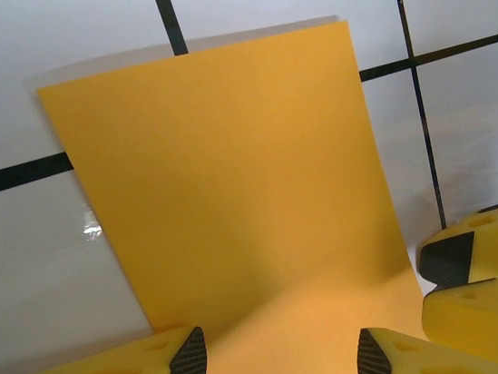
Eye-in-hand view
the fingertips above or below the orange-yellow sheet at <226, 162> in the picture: Below.
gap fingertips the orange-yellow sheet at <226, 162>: 5.1 centimeters.
